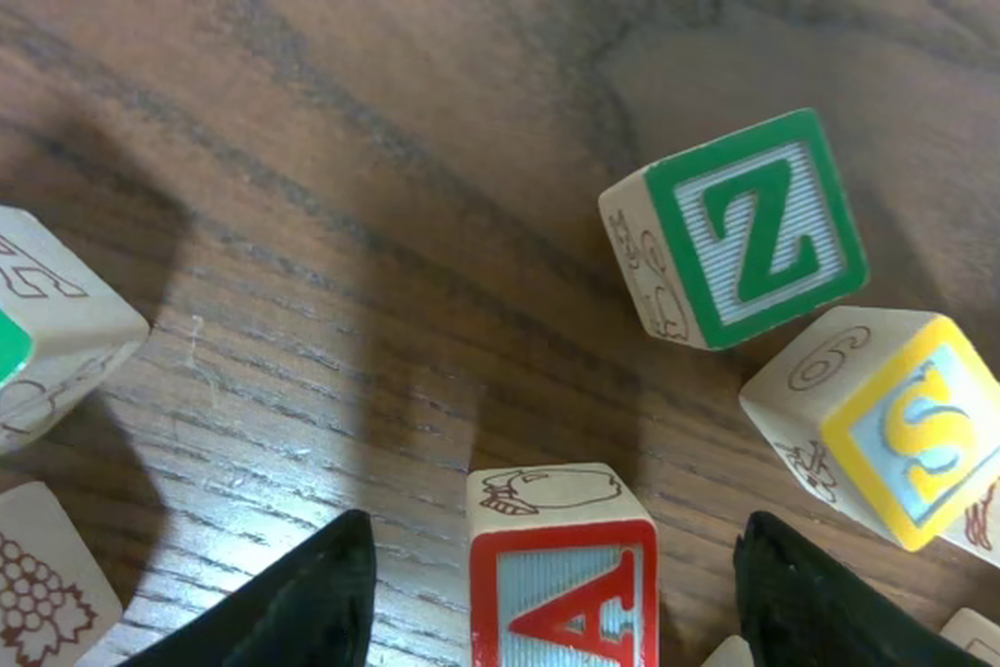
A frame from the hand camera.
the cube seen at (x=730, y=230) how wide
A) 1.8 centimetres
B) 0.9 centimetres
C) 3.9 centimetres
D) 0.4 centimetres
Answer: C) 3.9 centimetres
